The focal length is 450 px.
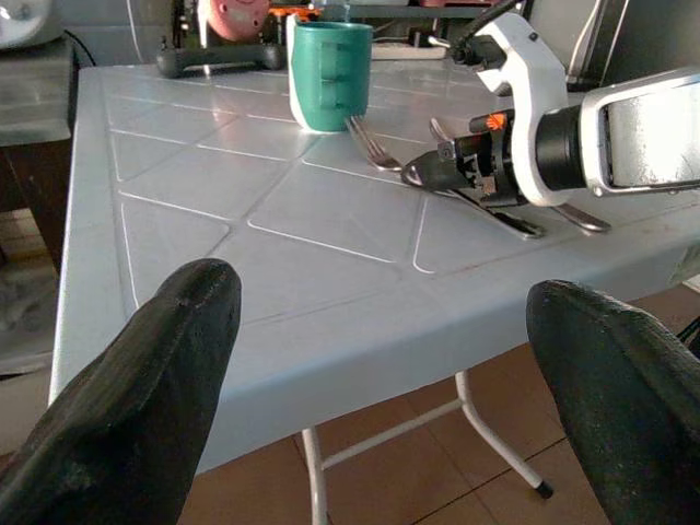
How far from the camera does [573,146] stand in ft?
0.72

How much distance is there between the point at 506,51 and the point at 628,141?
83 mm

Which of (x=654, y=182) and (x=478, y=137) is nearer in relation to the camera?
(x=654, y=182)

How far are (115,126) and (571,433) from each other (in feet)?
1.55

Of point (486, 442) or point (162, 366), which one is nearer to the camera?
point (162, 366)

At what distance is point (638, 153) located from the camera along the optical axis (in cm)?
19.5

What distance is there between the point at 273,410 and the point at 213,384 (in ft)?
0.31

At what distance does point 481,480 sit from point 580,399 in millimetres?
901

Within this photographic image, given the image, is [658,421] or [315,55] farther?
[315,55]

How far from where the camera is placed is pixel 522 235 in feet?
0.85

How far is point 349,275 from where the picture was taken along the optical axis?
22.3 centimetres

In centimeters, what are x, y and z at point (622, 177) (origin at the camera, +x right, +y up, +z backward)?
(12.3, 3.9, -20.2)

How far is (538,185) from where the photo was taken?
0.24m

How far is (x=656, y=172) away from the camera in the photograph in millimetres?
191

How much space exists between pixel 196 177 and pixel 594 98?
0.26 meters

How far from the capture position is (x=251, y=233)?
0.835ft

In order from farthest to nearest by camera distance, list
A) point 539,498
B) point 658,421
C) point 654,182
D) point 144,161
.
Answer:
point 539,498 > point 144,161 > point 654,182 > point 658,421

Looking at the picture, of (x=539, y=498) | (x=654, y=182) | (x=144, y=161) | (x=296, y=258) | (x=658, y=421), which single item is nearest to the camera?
(x=658, y=421)

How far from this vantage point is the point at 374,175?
335 millimetres

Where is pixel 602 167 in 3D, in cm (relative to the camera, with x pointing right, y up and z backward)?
(11.5, 4.4, -20.6)

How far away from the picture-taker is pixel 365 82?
1.326 ft

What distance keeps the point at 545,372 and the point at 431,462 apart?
88.2 centimetres

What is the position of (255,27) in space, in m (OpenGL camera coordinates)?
(-0.163, 0.382, -0.718)
